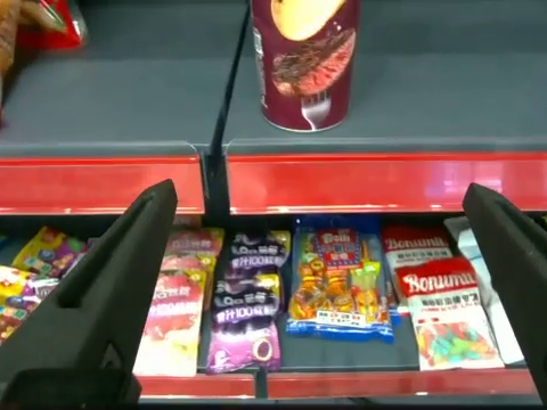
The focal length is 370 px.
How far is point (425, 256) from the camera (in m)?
0.65
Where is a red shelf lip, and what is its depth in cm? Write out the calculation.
Location: (409, 181)
Edges: (443, 153), (443, 211)
Size in the image = 211 - 153 = 58 px
True size ~ 4.0 cm
Depth = focal length * true size / size in the image = 370 * 4.0 / 58 = 25.5 cm
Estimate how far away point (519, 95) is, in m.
0.29
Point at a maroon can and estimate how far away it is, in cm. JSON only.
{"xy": [304, 57], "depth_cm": 22.1}
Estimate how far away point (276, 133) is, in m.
0.26
